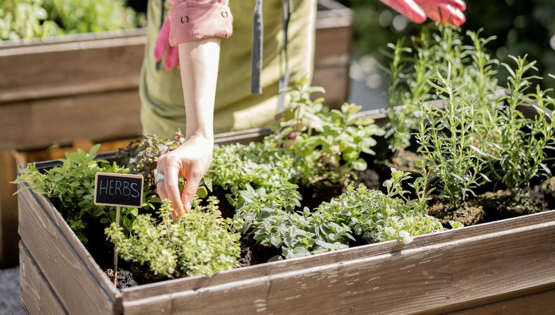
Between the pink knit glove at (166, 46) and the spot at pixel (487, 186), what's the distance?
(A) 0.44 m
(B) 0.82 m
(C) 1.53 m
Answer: B
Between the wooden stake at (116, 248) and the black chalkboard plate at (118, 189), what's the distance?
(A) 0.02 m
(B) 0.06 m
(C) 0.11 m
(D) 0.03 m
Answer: C
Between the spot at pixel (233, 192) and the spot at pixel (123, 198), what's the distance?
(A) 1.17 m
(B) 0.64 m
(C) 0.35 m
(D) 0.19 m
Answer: C
